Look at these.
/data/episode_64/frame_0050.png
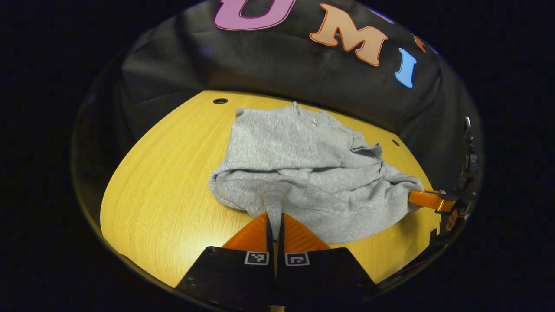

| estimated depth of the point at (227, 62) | 37.8 cm. |
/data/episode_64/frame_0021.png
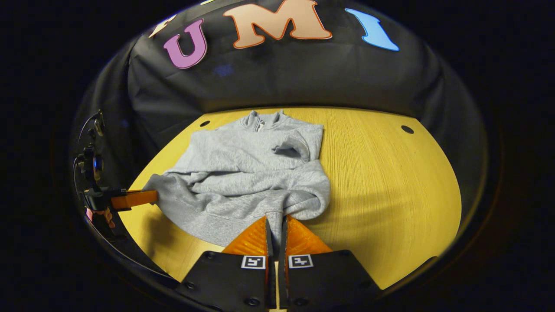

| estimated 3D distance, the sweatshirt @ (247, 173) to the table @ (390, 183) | 29.0 cm. |
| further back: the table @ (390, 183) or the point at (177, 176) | The point at (177, 176). |
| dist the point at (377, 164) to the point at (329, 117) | 25.4 cm. |
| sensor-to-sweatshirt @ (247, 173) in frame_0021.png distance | 26.1 cm. |
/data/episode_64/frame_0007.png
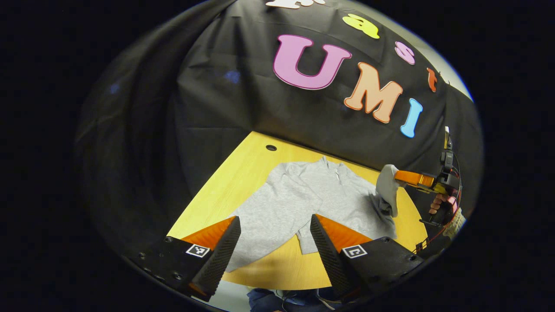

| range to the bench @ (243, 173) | 44.1 cm. |
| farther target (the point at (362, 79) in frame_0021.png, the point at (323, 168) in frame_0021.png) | The point at (362, 79) in frame_0021.png. |
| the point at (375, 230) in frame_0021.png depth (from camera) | 15.0 cm. |
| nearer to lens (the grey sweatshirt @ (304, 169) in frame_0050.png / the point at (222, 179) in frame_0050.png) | The point at (222, 179) in frame_0050.png. |
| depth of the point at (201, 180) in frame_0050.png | 20.2 cm. |
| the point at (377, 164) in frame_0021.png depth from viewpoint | 24.8 cm. |
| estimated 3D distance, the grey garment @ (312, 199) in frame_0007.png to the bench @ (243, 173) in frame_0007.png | 23.5 cm. |
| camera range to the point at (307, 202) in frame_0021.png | 15.4 cm. |
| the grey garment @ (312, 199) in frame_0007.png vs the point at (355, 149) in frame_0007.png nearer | The grey garment @ (312, 199) in frame_0007.png. |
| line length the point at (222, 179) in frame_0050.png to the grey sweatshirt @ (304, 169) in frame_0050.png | 13.3 cm. |
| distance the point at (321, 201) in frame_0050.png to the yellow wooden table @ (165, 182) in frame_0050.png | 25.9 cm. |
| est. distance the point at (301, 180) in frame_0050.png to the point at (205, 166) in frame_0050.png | 16.5 cm. |
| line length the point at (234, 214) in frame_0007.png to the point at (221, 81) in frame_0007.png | 61.0 cm. |
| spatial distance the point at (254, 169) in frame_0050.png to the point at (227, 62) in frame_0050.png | 48.5 cm. |
